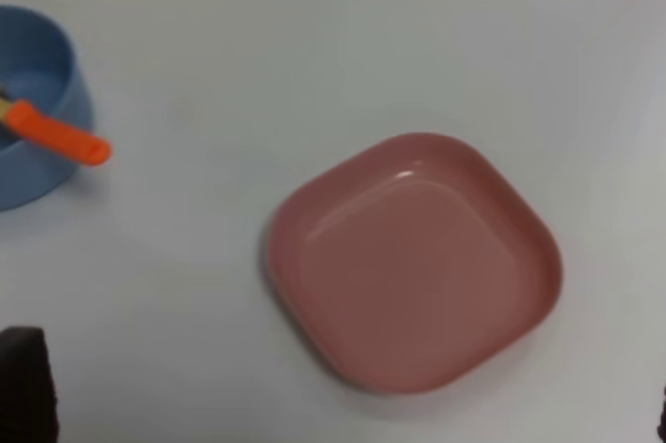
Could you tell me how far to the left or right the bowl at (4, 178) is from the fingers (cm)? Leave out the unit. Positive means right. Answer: -18.3
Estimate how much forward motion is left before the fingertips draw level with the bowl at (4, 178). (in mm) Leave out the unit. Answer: 271
